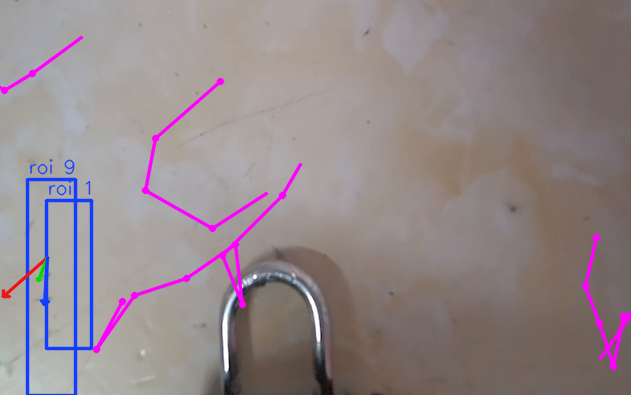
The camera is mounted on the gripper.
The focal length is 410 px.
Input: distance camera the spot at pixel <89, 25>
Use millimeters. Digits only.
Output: 101
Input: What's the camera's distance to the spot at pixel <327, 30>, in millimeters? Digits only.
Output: 105
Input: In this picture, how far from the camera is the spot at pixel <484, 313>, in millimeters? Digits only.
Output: 104
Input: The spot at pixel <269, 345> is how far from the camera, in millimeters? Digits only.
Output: 100
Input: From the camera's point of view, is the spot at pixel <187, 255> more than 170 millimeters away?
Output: no
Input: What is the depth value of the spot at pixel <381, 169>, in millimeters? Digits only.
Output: 104
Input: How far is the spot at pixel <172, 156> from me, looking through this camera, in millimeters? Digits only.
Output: 100
